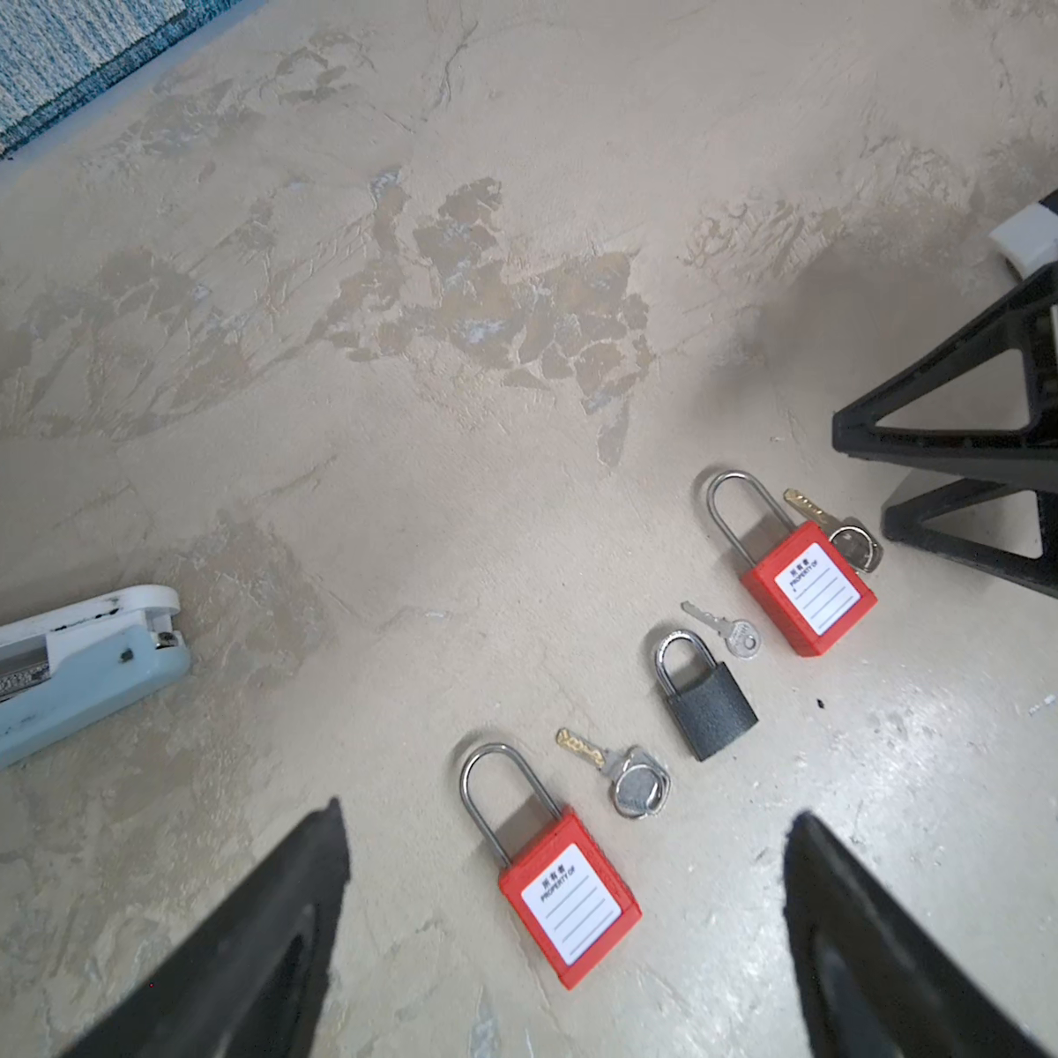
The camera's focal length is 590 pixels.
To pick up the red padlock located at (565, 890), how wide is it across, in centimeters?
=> Probably around 3.9 centimeters.
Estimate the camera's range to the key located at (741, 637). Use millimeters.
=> The depth is 279 millimeters.
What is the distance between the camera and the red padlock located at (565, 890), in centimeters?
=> I'd estimate 23.1 centimeters.
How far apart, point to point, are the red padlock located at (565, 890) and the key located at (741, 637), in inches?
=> Around 5.0 inches, point to point.
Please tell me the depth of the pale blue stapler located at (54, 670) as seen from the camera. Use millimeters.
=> It's 235 millimeters away.
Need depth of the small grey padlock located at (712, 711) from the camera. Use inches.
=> Looks like 10.1 inches.
